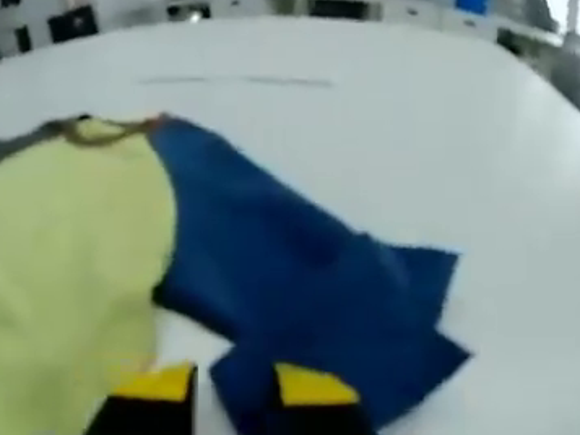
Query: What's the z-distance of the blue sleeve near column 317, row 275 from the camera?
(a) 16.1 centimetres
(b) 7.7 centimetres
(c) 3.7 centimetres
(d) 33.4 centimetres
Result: a
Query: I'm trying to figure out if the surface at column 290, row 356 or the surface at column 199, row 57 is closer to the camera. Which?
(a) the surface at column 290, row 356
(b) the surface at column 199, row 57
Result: a
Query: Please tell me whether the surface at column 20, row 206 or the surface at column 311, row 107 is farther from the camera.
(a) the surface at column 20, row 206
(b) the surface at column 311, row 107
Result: b
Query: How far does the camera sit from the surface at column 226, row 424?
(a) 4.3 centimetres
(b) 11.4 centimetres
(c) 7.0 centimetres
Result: b
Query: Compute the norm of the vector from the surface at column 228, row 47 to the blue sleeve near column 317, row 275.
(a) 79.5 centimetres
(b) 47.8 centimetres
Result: b
